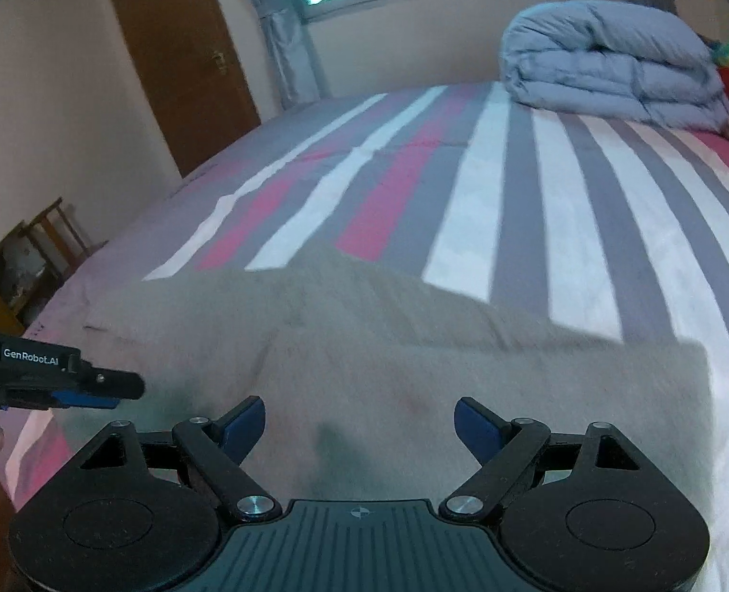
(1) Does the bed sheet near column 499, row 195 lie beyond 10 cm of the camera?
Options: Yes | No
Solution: Yes
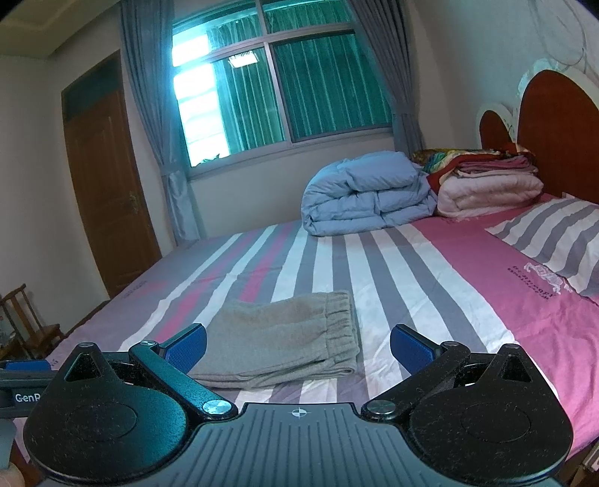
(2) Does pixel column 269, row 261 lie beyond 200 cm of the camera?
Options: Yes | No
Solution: No
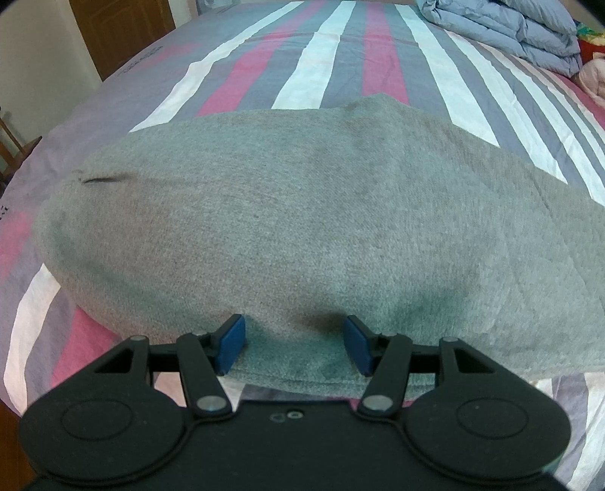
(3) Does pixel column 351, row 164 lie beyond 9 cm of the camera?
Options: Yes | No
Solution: Yes
